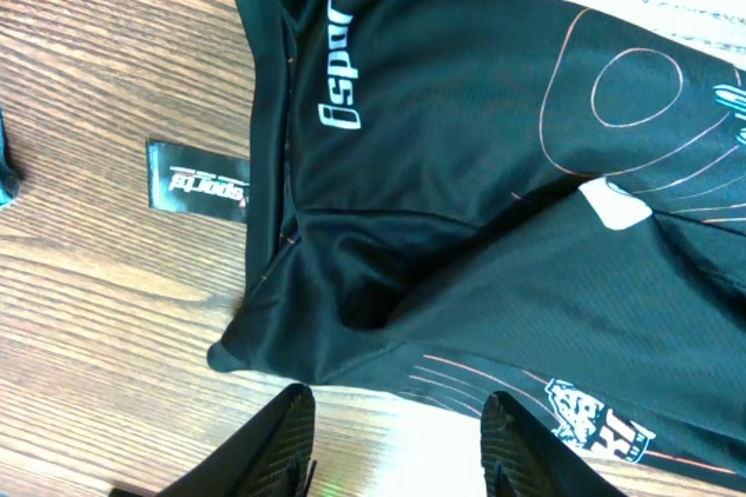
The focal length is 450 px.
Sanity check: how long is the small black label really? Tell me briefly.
Somewhere around 0.044 m.
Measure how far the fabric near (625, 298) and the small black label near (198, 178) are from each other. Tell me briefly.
Best guess: 0.181 m.
